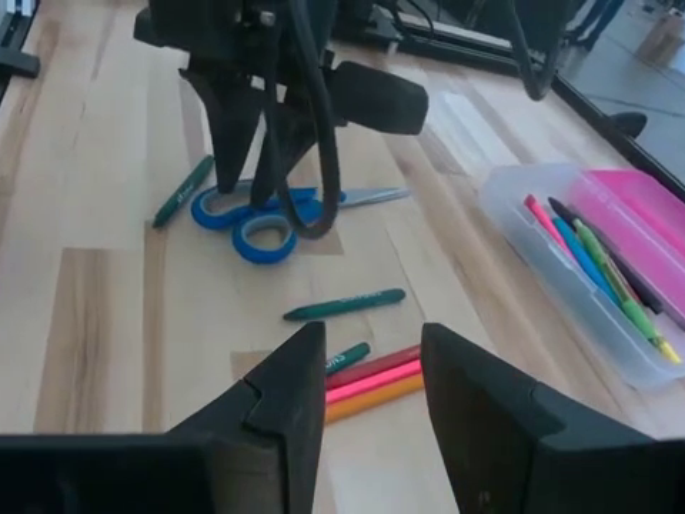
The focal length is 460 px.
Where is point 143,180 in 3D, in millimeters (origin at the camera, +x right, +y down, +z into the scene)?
(-138, -53, 318)

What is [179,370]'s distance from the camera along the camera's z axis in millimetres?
232

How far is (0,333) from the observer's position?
21.5 centimetres

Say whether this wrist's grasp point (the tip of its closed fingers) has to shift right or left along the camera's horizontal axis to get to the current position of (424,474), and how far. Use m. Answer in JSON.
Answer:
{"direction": "right", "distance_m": 0.034}

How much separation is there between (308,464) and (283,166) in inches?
8.84

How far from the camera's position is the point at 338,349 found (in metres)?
0.27

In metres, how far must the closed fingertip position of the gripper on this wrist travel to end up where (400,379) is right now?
0.17

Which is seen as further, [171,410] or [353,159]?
[353,159]

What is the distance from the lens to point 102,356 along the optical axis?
0.734 ft

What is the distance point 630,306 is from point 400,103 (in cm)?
25.6

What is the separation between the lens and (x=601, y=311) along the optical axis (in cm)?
33.5

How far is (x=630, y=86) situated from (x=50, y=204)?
4.63m

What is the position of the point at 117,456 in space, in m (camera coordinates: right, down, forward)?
(-0.017, 0.015, 0.035)

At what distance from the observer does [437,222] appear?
398mm

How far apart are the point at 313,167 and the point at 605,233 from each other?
0.28 metres

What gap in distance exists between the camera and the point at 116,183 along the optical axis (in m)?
0.31

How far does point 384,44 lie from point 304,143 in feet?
1.39

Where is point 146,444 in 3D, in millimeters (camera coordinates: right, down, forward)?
(-15, 14, 35)

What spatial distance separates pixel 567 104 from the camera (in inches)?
29.32

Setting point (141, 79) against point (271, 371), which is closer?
point (271, 371)

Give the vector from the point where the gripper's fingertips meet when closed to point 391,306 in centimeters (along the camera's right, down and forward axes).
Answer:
(2.5, 1.4, 20.2)

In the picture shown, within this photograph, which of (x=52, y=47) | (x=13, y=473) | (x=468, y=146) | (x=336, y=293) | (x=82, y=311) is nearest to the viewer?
(x=13, y=473)

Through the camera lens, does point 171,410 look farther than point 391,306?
No

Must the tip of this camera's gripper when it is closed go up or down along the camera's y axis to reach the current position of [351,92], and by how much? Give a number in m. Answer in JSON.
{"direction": "up", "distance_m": 0.102}

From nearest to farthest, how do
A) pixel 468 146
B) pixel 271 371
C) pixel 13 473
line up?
pixel 13 473, pixel 271 371, pixel 468 146

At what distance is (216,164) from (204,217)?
35 mm

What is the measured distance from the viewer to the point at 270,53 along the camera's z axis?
0.24m
